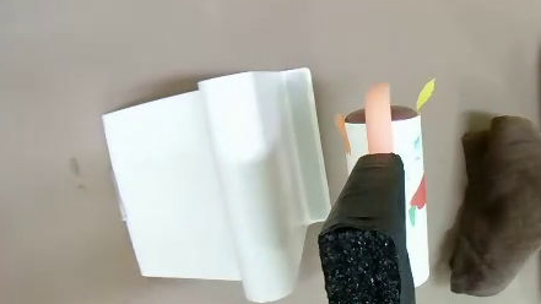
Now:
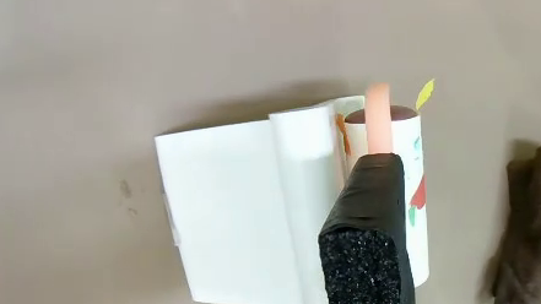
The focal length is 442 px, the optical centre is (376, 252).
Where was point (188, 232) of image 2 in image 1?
[134, 207]
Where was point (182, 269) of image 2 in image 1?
[130, 244]
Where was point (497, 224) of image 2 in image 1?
[454, 197]
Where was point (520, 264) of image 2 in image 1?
[477, 235]
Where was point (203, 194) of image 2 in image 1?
[145, 168]
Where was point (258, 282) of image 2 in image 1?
[199, 252]
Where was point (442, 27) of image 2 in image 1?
[389, 1]
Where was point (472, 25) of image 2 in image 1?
out of view
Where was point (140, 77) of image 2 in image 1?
[87, 60]
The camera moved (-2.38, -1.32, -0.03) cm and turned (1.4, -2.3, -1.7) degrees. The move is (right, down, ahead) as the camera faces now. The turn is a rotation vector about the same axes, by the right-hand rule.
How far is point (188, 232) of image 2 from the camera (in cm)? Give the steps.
Same point in image 1: (134, 207)
Lens distortion: too large to triangulate
Estimated depth ≈ 24.0 cm
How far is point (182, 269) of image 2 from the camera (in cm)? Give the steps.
Same point in image 1: (130, 244)
Lens distortion: too large to triangulate
Estimated depth ≈ 25.2 cm
